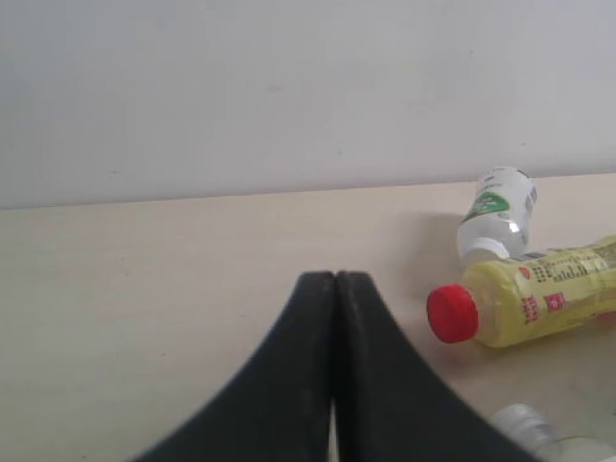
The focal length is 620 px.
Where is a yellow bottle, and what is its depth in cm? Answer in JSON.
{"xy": [513, 300], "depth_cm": 44.3}
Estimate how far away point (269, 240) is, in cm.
61.1
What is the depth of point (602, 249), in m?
0.509
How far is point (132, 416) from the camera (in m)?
0.393
